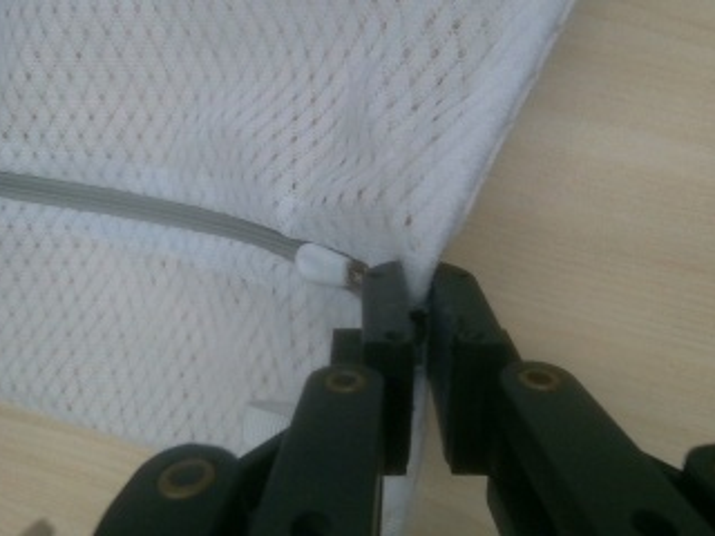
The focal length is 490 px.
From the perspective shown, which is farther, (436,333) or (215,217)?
(215,217)

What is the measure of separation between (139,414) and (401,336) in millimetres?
136

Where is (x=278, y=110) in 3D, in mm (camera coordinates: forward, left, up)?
(154, 25, 50)

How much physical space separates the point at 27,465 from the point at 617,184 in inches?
9.32

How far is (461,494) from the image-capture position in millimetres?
158

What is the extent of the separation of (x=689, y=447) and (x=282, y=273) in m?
0.139

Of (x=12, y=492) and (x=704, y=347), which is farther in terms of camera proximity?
(x=12, y=492)

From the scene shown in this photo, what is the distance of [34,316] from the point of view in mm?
181

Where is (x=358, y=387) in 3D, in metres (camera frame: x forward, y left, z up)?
(0.069, 0.000, -0.017)

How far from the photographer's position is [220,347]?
0.554ft

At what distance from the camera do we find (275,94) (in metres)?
0.155

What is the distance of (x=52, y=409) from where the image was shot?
0.603ft

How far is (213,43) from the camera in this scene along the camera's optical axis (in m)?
0.163

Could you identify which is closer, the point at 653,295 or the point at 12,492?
the point at 653,295

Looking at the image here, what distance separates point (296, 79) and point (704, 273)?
14.0cm

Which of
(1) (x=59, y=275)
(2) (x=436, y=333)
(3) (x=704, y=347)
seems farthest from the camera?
(1) (x=59, y=275)

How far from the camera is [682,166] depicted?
14.7cm

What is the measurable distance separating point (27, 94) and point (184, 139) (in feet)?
0.206

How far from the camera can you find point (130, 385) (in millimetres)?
176

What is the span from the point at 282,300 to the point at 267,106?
6.3cm

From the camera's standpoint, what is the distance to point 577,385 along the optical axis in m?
0.069

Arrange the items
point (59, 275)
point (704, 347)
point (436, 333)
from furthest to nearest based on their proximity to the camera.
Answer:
point (59, 275), point (704, 347), point (436, 333)

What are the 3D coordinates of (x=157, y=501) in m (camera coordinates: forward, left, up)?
(0.051, 0.021, -0.024)
